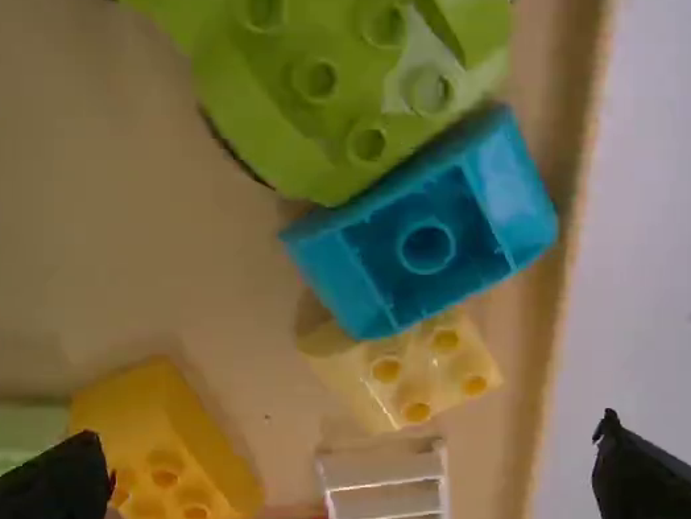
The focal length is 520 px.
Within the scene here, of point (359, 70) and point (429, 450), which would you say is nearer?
point (359, 70)

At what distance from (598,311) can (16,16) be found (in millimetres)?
167

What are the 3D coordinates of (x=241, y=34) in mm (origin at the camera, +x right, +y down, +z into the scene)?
(-19, -40, 93)

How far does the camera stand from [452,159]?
0.348 ft

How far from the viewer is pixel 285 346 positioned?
5.98 inches

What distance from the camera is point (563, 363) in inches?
6.33

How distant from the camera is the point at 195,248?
13.8 centimetres

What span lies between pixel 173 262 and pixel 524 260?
90 millimetres

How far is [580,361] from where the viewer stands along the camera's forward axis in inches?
6.33

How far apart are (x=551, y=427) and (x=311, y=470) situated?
8.3cm

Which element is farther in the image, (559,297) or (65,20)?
(559,297)

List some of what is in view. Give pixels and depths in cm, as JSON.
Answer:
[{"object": "tray", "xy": [90, 241], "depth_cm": 13.6}, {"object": "pale yellow block", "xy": [417, 374], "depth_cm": 13.4}]

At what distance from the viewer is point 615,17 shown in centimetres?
11.4

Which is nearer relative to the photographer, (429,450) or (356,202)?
(356,202)

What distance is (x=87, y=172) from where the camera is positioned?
0.13 metres

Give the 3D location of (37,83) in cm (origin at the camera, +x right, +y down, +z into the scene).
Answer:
(-7.1, -4.0, 11.9)

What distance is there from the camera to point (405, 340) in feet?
0.42

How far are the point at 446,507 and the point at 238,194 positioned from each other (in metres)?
0.12
